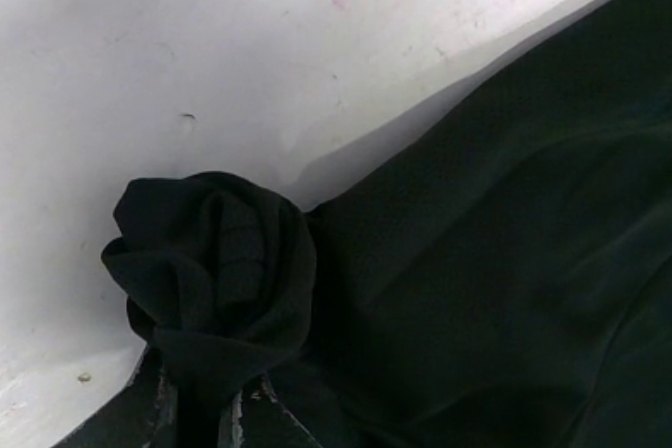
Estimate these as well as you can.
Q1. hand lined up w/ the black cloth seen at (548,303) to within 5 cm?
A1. Nope.

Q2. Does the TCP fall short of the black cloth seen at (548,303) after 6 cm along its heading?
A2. Nope.

